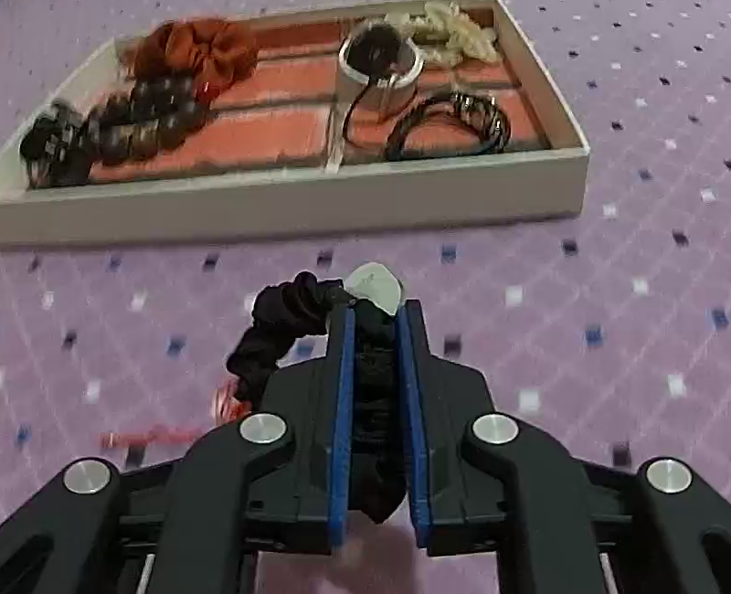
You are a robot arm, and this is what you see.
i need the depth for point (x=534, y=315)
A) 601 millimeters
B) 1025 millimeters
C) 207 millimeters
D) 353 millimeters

C

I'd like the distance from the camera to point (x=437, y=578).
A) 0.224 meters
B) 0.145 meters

B

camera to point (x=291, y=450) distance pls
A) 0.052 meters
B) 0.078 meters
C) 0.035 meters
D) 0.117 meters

B

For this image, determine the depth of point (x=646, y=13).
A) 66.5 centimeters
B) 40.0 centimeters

B

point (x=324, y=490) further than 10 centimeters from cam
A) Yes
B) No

B

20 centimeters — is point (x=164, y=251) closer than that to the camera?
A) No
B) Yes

A

